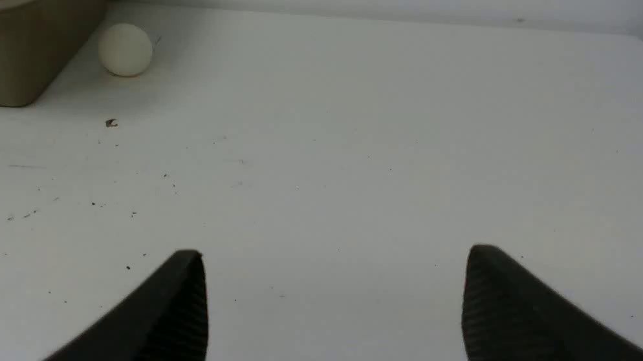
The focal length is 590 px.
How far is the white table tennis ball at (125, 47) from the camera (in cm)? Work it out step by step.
True size ≈ 4.1 cm
Endpoints: (125, 23), (125, 76)
Apparent size = 76 - 23 = 53 px
Depth = focal length × true size / apparent size = 590 × 4.1 / 53 = 45.6 cm
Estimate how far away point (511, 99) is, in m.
0.483
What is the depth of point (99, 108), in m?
0.434
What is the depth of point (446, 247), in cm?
34.2
